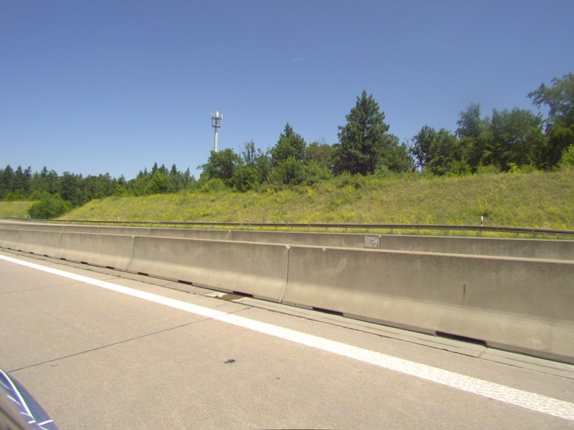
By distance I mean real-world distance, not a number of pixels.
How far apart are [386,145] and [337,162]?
1126cm

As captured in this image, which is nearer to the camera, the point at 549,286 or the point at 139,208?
the point at 549,286

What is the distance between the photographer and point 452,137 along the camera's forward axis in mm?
75031

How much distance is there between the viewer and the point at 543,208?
24.8 meters

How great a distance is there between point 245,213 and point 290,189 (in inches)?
287

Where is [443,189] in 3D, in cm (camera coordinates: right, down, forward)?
(1444, -233, 3249)

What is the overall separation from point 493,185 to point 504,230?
1059cm

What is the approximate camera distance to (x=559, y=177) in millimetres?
27158

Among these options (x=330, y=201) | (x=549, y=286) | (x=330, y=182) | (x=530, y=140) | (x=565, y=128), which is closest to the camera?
(x=549, y=286)

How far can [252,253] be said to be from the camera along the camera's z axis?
6960 millimetres

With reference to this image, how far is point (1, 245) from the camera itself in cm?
2018

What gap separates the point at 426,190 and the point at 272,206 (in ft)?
62.9

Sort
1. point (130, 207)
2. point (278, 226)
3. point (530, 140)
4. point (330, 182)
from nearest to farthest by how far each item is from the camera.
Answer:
point (278, 226) < point (330, 182) < point (530, 140) < point (130, 207)

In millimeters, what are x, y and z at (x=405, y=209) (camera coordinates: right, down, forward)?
(10702, -506, 31999)

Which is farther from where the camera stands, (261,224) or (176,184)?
(176,184)

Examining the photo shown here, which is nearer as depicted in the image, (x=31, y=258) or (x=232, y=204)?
(x=31, y=258)

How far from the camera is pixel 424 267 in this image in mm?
4714

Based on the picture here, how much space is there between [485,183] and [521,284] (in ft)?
100

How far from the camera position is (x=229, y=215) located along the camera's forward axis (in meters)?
48.8

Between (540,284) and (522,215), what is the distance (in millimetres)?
24835

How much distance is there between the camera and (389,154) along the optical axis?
75.8 m

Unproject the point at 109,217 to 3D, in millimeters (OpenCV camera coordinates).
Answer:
(-34585, 493, 71415)

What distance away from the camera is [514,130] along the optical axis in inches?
2461
